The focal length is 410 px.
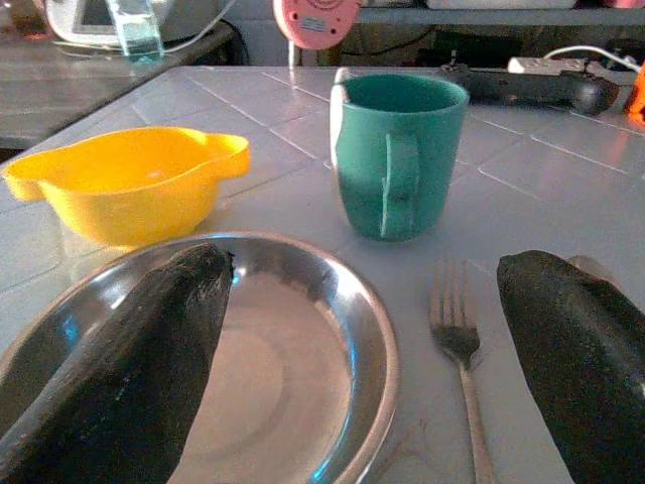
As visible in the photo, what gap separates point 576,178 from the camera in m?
0.361

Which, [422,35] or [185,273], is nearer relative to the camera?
[185,273]

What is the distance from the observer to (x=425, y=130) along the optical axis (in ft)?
0.704

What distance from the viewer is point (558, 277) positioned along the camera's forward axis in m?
0.079

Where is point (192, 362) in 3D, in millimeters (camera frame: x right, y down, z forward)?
(-24, 24, 76)

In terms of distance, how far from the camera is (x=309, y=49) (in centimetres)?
62.4

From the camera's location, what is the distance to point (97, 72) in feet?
2.151

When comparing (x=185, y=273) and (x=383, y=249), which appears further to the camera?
(x=383, y=249)

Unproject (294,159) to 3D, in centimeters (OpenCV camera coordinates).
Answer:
(-2.5, -7.2, 38.6)

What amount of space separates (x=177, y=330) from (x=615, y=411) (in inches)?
2.77

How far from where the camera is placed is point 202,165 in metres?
0.241

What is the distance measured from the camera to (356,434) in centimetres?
15.5

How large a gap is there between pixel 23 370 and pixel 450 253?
0.771 feet

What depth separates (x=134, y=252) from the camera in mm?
218

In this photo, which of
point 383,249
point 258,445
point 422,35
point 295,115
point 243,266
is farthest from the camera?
point 422,35

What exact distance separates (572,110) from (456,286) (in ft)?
1.271

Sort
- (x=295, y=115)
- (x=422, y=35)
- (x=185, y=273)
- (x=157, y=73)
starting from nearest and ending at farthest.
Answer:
1. (x=185, y=273)
2. (x=295, y=115)
3. (x=157, y=73)
4. (x=422, y=35)

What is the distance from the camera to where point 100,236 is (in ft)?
0.789

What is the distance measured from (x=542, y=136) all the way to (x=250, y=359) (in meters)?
0.399

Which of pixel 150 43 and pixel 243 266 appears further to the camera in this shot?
pixel 150 43

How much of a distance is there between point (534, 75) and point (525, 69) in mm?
91

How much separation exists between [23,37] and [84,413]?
1.138 m

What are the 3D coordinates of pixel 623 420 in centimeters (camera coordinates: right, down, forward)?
(4.4, 2.7, 6.0)
